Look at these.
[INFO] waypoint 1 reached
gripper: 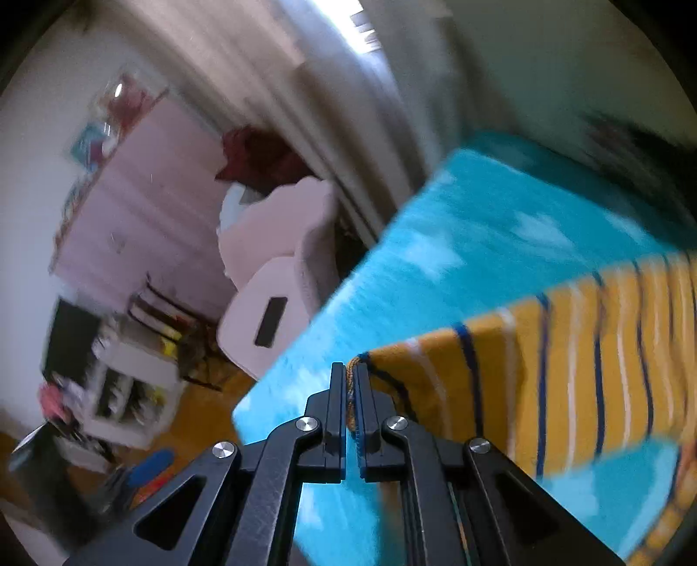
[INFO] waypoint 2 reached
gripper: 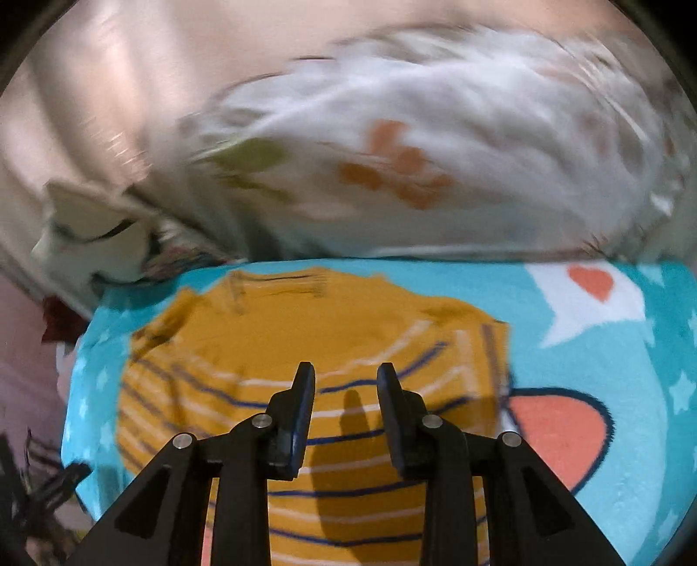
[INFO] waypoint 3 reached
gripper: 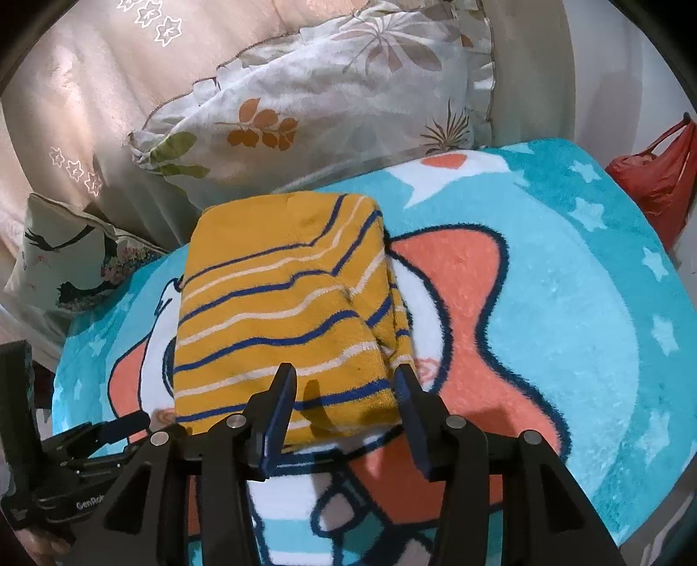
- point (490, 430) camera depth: 14.7cm
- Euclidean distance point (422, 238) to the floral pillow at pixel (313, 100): 18.8cm
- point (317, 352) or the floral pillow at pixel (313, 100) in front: Point (317, 352)
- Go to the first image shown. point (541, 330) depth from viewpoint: 12.9cm
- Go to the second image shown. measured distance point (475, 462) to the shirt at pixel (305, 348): 18.3cm
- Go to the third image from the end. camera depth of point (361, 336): 22.8cm
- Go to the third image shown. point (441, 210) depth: 25.5cm
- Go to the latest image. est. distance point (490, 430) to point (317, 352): 12.9cm
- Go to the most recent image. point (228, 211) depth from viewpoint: 28.1cm
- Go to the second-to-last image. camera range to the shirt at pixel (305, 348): 23.1cm
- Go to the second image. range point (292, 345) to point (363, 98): 21.2cm
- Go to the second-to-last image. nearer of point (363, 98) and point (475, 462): Point (475, 462)
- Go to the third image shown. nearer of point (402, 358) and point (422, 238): Point (402, 358)
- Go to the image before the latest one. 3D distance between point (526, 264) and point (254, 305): 29.7cm
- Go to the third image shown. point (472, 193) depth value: 25.2cm
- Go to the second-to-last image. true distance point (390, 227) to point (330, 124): 11.2cm
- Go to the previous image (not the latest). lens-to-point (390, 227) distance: 24.5cm
